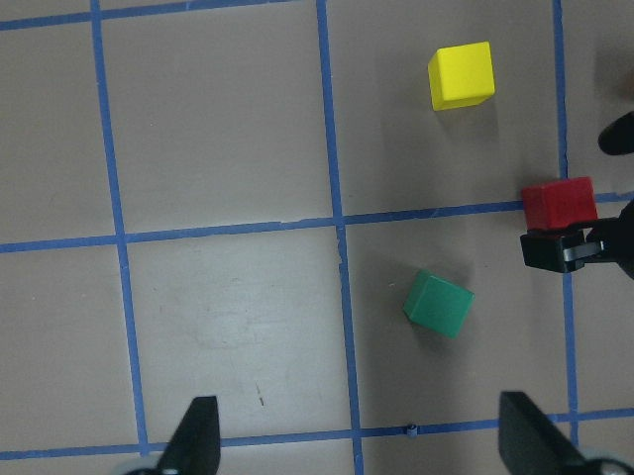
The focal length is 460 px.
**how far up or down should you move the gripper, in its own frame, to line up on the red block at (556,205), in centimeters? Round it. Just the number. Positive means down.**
-6

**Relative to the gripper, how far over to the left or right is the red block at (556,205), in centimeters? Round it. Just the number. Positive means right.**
21

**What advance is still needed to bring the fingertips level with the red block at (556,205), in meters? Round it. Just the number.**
0.29

